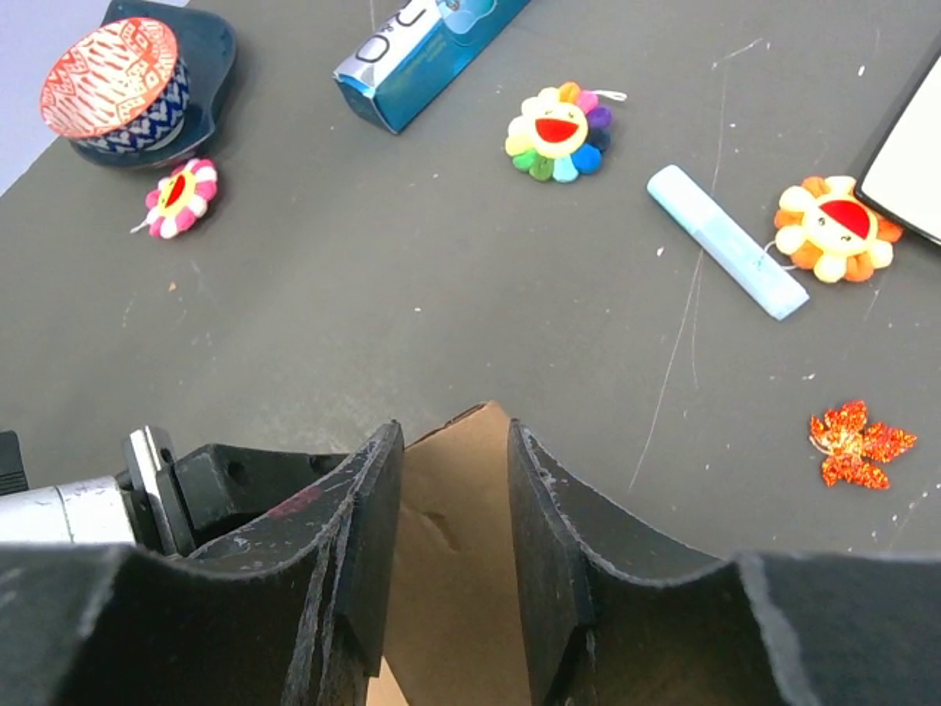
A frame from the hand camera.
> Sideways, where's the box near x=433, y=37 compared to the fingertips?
0.9 inches left
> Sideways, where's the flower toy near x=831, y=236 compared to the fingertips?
8.2 inches right
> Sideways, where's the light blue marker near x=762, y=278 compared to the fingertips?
6.8 inches right
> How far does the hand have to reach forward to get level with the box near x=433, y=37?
14.5 inches
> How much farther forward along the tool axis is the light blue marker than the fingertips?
6.6 inches
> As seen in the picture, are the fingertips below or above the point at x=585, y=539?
above
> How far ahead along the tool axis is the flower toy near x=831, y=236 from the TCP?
7.1 inches
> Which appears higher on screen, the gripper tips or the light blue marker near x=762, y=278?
the light blue marker near x=762, y=278
